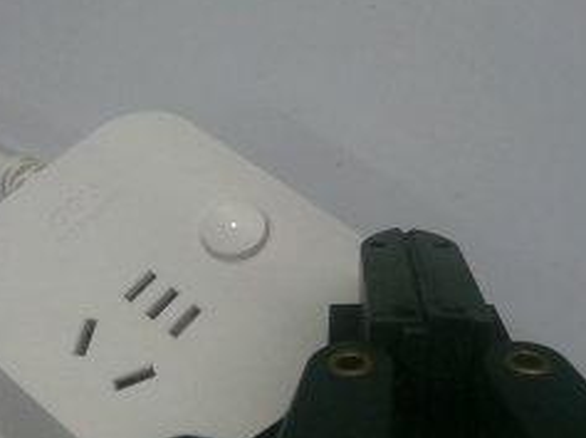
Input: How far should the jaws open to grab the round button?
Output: approx. 0.6 in
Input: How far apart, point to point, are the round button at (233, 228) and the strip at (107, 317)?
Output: approx. 1.2 in
